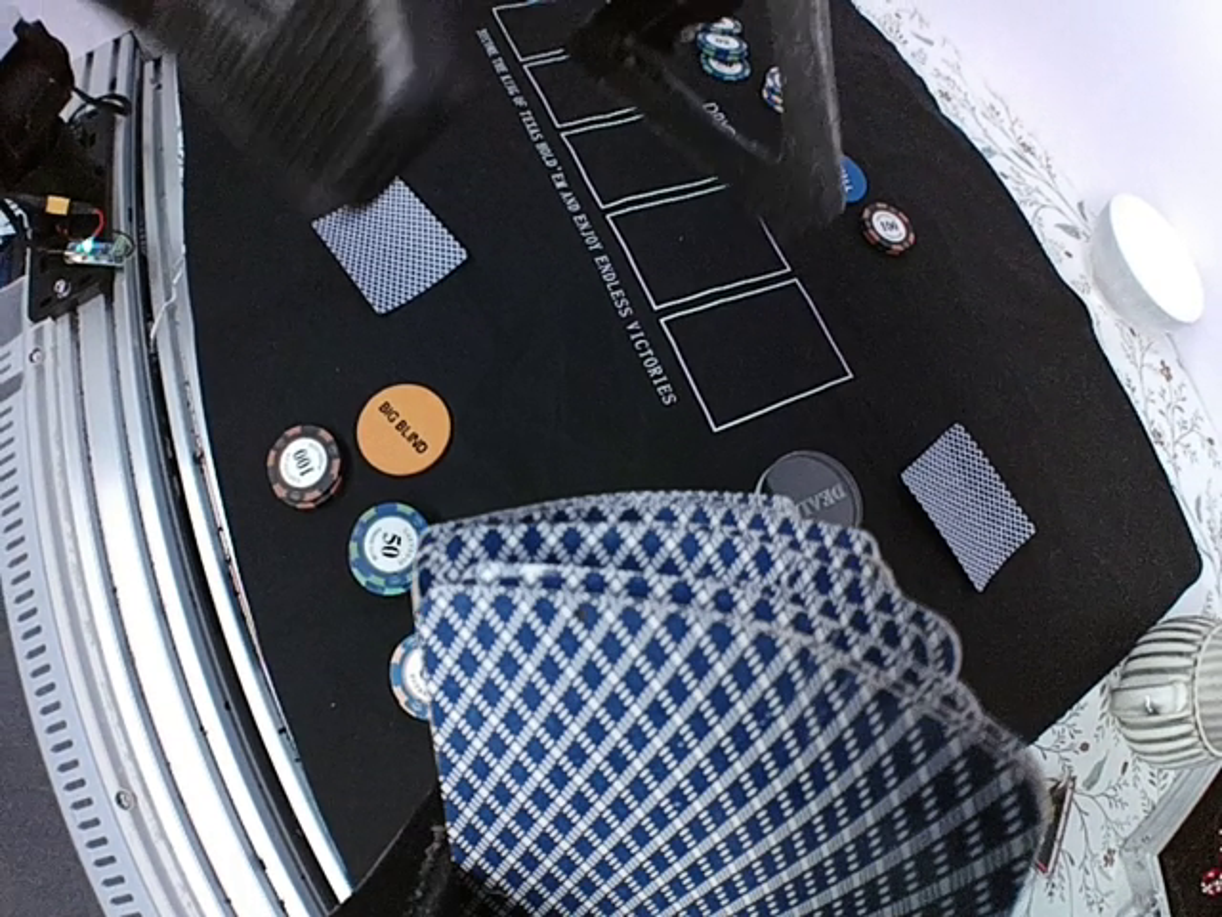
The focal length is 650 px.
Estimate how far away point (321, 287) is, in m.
0.337
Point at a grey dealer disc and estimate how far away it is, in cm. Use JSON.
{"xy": [812, 478], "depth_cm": 33.6}
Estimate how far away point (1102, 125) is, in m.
0.409
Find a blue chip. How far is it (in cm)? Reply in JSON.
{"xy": [384, 545], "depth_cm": 28.5}
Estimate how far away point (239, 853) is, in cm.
24.2
